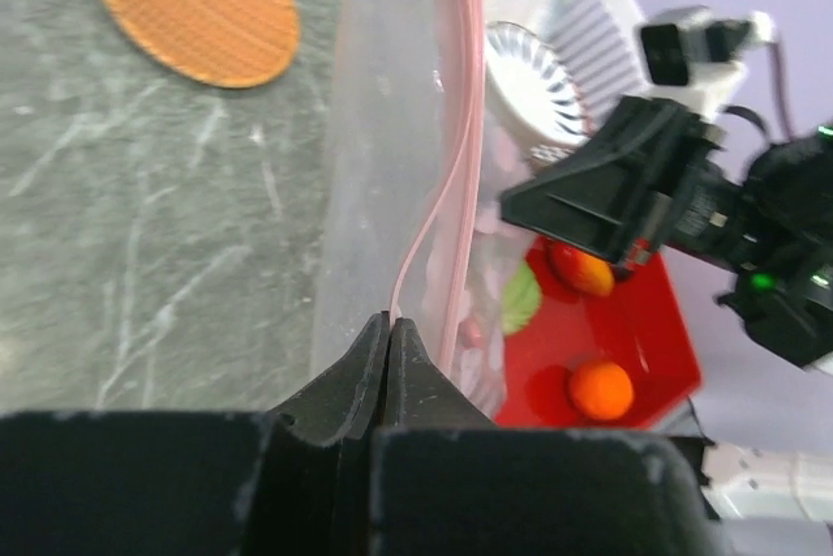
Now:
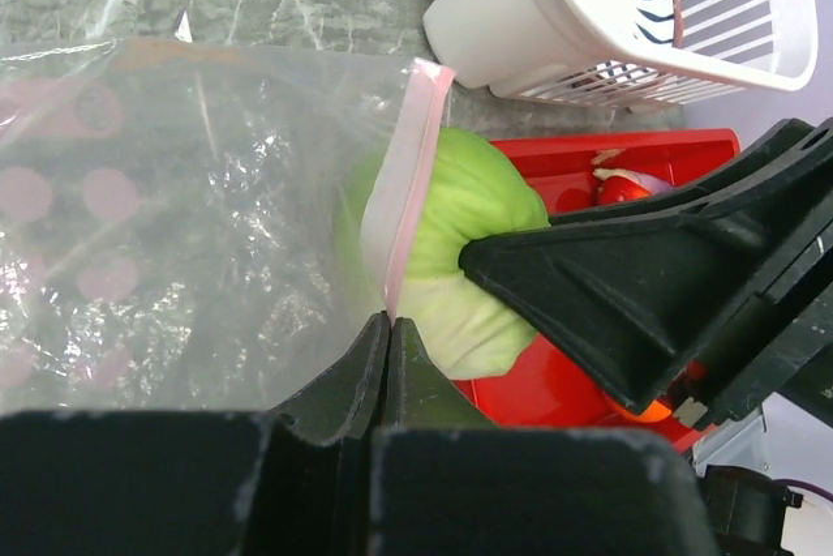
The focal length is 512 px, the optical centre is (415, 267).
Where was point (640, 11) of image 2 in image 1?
[558, 112]
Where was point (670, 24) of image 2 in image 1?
[582, 121]
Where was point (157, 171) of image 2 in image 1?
[238, 226]
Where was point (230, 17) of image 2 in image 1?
[283, 123]
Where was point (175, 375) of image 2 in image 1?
[254, 370]
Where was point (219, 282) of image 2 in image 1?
[281, 304]
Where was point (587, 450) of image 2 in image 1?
on the gripper
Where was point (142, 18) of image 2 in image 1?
[229, 125]
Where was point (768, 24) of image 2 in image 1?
hidden
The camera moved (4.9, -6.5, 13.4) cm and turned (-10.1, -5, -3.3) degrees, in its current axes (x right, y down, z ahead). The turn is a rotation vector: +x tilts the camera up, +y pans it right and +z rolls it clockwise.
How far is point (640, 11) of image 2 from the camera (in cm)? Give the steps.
Same point in image 1: (558, 112)
Lens distortion: small
Corrected for the turn = (558, 112) rotated by (10.1, 5, 3.3) degrees = (633, 11)
Shift in x = 633 - 640 = -7 px, too small to triangulate
Estimated depth ≈ 49.5 cm
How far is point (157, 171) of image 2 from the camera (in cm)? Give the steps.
Same point in image 1: (238, 226)
Lens distortion: small
Corrected for the turn = (238, 226) rotated by (10.1, 5, 3.3) degrees = (287, 126)
Shift in x = 287 - 157 = 130 px
Pixels from centre = 287 - 415 = -128 px
Depth = (focal length × move right - pixels from centre × move ahead) / shift = (512 × 4.9 - (-128) × 13.4) / 130 = (2508.8 - (-1715.2)) / 130 = 4224 / 130 = 32.5 cm
